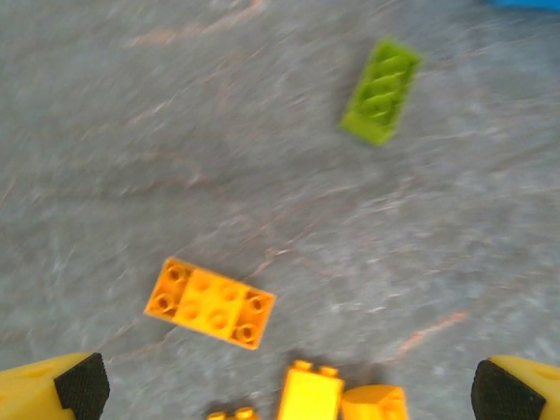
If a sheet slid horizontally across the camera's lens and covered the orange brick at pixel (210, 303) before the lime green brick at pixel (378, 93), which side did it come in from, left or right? left
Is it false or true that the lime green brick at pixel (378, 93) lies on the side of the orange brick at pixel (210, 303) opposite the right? false
